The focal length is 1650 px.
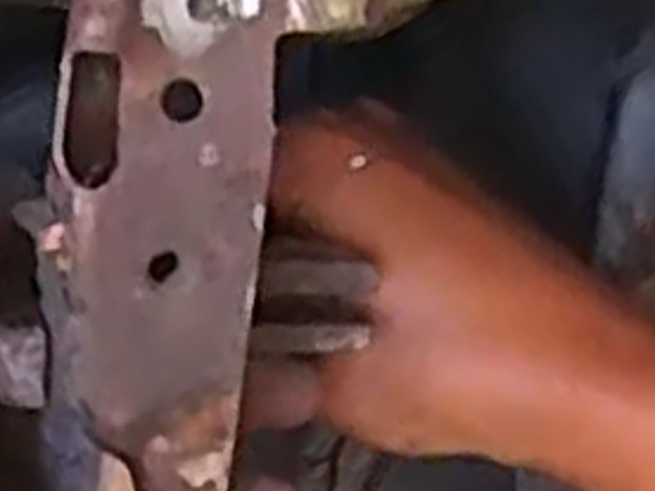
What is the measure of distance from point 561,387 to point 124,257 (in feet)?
0.41

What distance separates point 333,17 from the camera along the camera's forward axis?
0.29 meters

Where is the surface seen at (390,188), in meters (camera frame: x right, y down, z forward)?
(0.015, -0.013, 0.387)

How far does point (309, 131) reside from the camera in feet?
1.27

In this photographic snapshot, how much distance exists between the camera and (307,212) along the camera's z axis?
0.38m

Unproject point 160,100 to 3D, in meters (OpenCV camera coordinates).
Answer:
(-0.029, -0.025, 0.286)

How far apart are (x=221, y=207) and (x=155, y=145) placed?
0.02m

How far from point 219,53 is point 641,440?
0.14 m

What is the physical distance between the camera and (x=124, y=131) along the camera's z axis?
11.18 inches

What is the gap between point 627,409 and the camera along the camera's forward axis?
36.5 centimetres

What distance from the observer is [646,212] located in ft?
1.84

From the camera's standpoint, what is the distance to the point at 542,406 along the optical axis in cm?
37.5

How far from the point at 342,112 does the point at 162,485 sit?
0.12m

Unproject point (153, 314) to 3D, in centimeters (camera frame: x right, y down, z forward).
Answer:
(-3.1, 1.2, 29.3)

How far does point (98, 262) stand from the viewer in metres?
0.29

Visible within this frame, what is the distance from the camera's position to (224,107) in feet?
0.94
